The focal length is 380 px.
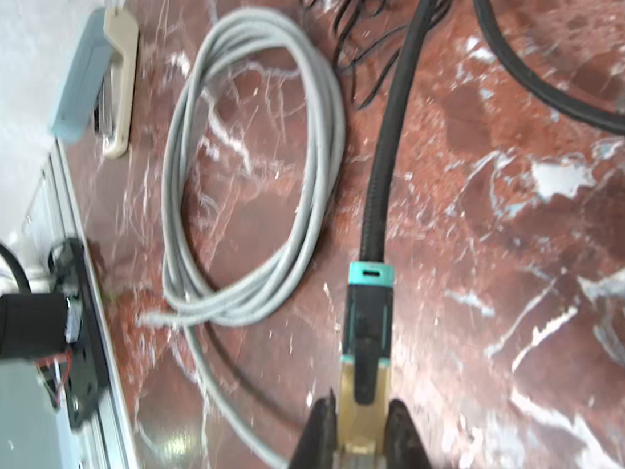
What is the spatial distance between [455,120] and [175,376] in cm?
26.4

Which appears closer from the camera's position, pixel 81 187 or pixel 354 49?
pixel 354 49

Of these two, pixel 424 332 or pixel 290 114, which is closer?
pixel 424 332

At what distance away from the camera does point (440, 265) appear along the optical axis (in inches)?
6.58

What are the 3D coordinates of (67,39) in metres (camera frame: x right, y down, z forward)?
(-0.336, -0.255, 0.552)

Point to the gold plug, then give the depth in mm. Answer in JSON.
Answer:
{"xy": [362, 384], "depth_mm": 89}

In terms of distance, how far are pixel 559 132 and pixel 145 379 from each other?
1.122 ft

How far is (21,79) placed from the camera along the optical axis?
22.23 inches

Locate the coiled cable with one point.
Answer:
(332, 134)

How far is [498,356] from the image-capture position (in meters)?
0.148

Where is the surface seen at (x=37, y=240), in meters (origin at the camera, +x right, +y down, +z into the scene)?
(-0.399, 0.004, 0.621)

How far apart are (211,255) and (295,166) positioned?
99 millimetres

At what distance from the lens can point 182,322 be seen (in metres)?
0.274

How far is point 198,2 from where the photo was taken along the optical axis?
1.169ft

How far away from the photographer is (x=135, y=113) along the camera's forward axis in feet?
1.411

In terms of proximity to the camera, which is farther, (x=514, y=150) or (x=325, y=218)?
(x=325, y=218)

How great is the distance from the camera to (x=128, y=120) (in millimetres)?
433

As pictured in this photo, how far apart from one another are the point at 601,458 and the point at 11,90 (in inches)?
28.44

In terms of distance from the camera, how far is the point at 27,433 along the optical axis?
529mm
